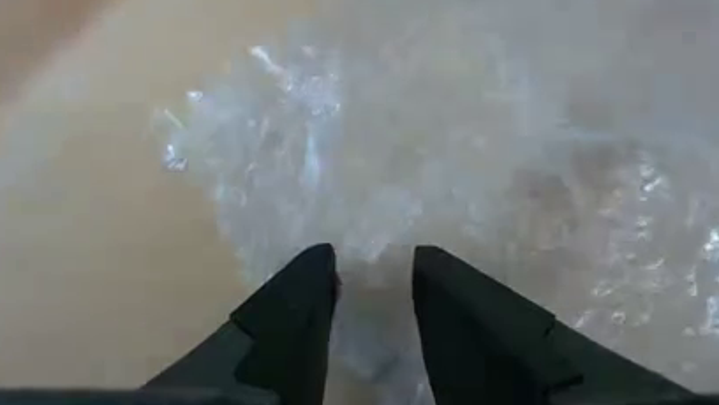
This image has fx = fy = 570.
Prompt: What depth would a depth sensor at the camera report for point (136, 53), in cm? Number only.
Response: 12.0

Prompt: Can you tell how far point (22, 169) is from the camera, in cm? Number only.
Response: 11.3

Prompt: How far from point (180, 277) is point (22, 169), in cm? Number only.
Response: 4.1

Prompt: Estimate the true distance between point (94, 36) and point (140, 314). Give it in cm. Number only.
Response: 6.2

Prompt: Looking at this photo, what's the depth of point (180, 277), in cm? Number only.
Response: 11.1

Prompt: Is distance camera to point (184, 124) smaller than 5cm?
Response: No

